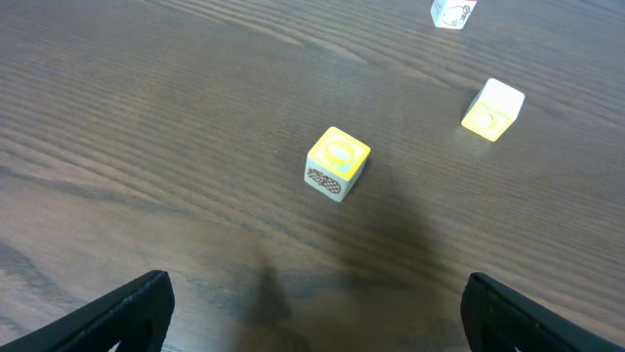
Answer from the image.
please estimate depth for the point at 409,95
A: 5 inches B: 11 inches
B: 11 inches
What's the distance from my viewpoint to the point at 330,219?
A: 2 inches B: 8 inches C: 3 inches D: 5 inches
B: 8 inches
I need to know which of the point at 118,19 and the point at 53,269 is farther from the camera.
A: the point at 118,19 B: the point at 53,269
A: the point at 118,19
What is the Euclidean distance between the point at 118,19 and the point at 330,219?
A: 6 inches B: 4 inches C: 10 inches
C: 10 inches
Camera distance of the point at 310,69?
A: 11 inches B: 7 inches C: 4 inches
A: 11 inches
